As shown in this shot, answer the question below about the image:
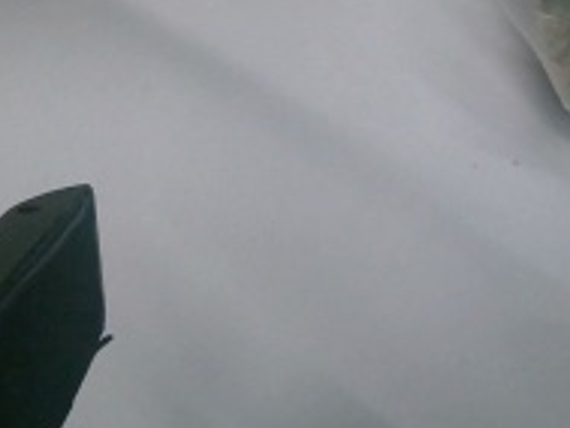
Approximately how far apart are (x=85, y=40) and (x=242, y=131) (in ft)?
0.216

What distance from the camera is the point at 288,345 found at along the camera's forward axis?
149 millimetres

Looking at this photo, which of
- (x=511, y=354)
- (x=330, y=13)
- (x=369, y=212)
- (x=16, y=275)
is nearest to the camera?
(x=16, y=275)

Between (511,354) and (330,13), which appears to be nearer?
(511,354)

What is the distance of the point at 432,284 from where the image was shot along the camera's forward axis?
15.7 centimetres

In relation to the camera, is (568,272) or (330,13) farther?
(330,13)

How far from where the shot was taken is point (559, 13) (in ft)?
0.590

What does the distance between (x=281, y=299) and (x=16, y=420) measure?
88 mm

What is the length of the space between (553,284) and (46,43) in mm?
166

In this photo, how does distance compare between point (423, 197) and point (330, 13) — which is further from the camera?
point (330, 13)

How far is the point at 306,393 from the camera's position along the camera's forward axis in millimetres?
143

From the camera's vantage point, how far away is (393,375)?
0.145 m

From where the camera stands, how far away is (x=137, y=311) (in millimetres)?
155

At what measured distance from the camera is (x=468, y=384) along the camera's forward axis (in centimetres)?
14.3

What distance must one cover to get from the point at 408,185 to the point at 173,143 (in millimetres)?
66

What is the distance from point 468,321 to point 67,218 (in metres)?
0.098

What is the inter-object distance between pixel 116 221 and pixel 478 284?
9.1cm

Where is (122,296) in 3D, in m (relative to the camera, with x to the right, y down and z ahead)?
(-0.038, 0.019, 0.157)

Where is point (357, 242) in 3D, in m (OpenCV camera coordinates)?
(0.018, 0.007, 0.164)

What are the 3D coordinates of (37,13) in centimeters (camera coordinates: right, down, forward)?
(-8.3, -6.7, 21.7)

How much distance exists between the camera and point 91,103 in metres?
0.193

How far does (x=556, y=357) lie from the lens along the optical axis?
146mm

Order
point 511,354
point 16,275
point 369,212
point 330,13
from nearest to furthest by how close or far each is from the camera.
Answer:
point 16,275
point 511,354
point 369,212
point 330,13
